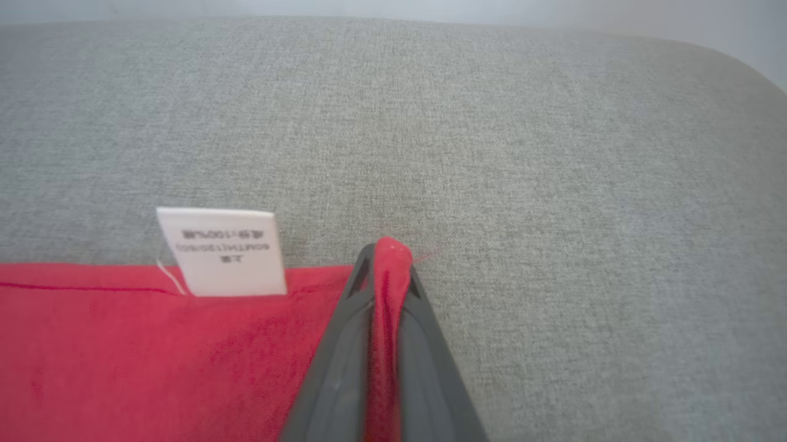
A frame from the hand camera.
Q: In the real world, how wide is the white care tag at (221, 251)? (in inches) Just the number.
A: 1.1
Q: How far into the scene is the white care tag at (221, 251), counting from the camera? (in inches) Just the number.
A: 3.0
